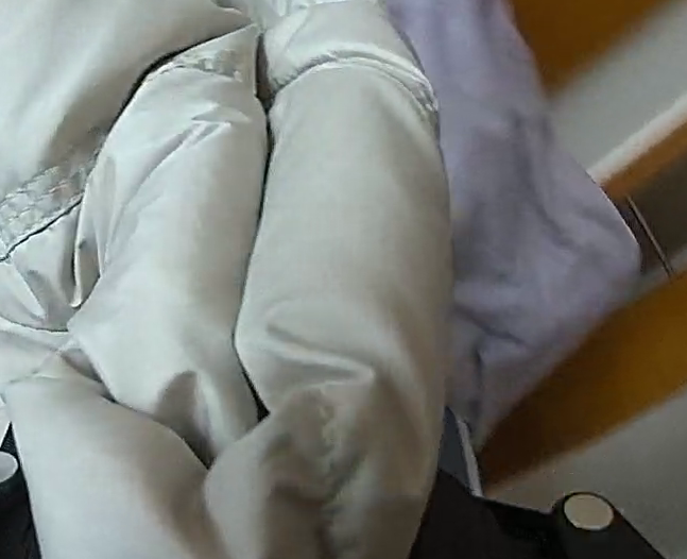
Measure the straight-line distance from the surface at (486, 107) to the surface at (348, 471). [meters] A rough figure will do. 0.52 meters
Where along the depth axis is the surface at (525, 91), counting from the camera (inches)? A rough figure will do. 22 inches
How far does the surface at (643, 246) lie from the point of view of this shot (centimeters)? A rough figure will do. 163 centimeters
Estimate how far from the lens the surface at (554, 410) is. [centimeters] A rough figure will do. 177 centimeters
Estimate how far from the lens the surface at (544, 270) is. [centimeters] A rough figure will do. 71 centimeters
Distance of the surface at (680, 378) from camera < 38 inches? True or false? false
